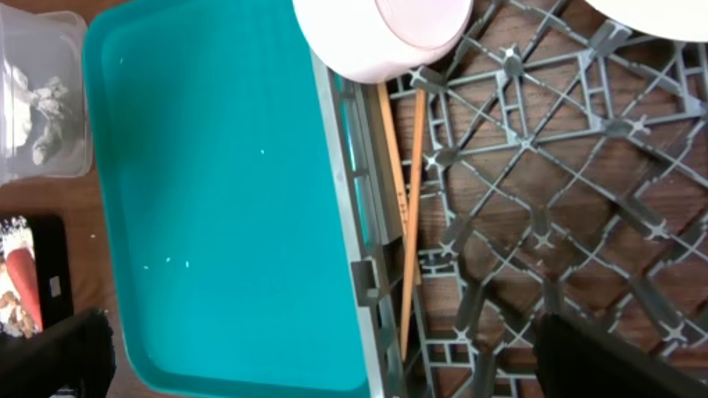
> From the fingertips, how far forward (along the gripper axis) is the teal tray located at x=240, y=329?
26.7 cm
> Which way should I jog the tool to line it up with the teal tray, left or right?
left
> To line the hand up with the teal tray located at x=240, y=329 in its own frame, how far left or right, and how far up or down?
left 8.5 cm / down 25.9 cm
